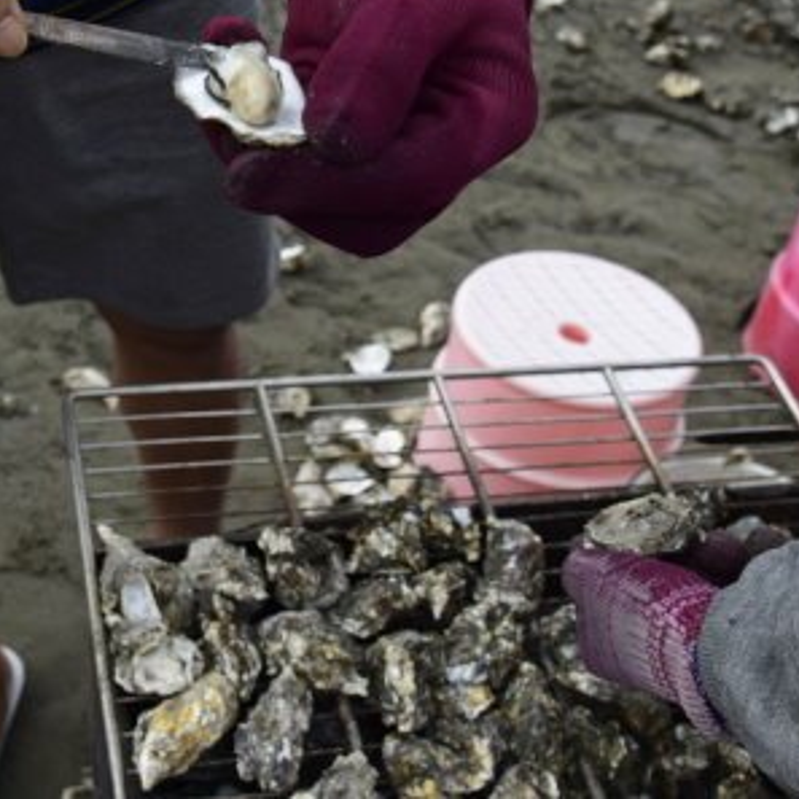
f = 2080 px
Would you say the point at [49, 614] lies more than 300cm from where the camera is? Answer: No.
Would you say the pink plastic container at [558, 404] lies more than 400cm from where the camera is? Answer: No.
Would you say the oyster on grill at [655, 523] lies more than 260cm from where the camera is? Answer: No.
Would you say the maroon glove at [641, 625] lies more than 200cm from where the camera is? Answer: No.
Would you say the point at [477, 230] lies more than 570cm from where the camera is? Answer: No.
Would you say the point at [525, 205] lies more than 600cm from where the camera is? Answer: No.
